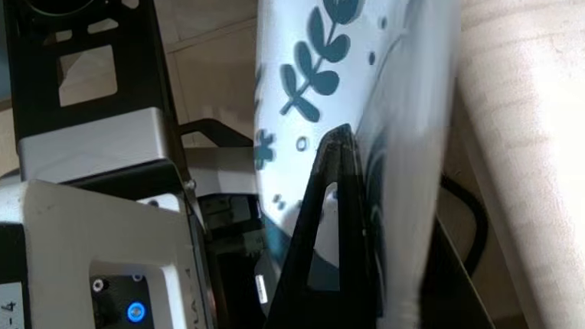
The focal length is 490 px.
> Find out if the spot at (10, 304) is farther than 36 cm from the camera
no
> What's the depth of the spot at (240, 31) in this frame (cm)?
The spot at (240, 31) sits about 116.7 cm away.
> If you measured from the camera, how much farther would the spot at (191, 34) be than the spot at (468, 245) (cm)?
Something like 22.2 cm.
